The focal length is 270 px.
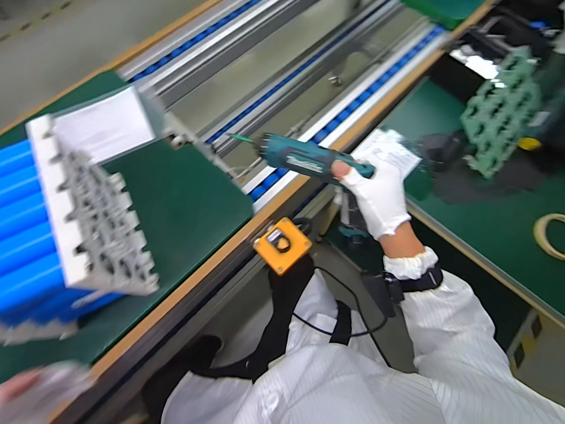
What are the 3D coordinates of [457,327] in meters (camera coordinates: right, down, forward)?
(0.220, 0.146, 0.339)

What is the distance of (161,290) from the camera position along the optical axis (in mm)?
451

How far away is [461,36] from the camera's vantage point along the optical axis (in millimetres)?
614

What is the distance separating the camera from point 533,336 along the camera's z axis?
1165 mm

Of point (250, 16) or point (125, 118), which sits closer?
point (125, 118)

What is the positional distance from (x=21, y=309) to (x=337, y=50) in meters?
1.33

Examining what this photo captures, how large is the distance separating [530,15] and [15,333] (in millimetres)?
1256

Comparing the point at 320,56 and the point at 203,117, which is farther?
the point at 203,117

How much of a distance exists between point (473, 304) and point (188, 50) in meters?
0.81

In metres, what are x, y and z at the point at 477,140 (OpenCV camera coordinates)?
(0.380, -0.139, 0.525)

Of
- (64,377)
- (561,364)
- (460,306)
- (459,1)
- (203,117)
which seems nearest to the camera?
(64,377)

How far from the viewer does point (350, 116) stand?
23.89 inches

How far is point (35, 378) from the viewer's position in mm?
246

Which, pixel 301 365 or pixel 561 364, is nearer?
pixel 301 365

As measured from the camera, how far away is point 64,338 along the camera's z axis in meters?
0.42

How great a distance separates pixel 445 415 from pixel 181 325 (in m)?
0.74

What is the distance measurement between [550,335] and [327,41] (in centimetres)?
155.8

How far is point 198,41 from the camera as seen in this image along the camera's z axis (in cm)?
70.2

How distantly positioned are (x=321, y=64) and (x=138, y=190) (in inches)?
39.75

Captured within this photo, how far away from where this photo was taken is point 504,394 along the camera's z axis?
22.3 cm

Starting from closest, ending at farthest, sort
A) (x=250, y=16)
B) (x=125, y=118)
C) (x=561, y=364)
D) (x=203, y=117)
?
1. (x=125, y=118)
2. (x=250, y=16)
3. (x=561, y=364)
4. (x=203, y=117)

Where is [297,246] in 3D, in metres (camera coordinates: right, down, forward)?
(0.027, 0.061, 0.475)

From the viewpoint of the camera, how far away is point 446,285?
359 mm
